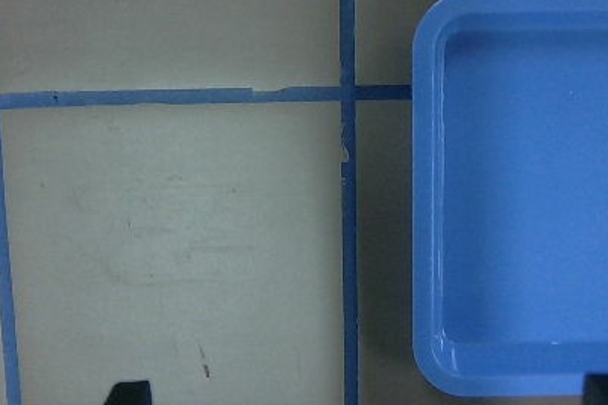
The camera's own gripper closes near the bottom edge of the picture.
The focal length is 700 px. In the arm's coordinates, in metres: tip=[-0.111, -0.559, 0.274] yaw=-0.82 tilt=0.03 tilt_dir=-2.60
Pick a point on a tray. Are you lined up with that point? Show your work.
Tray: pixel (601, 129)
Going straight down, the gripper lands at: (330, 171)
Gap right in the image ≈ 0.165 m
Gap up in the image ≈ 0.025 m
Image right, in the arm's axes = (cos(yaw), sin(yaw)) = (cos(-0.82), sin(-0.82)) = (0.682, -0.731)
Image up, in the arm's axes = (-sin(yaw), cos(yaw)) = (0.731, 0.682)
Move = gap right · image right + gap up · image up = 0.165 · (0.682, -0.731) + 0.025 · (0.731, 0.682) = (0.131, -0.104) m
Target = tip + move = (-0.111, -0.559) + (0.131, -0.104) = (0.020, -0.663) m
Distance to move = √(0.131² + (-0.104)²) = 0.167 m
Lined up (within 0.02 m)? 0.167 ≥ 0.02, so no
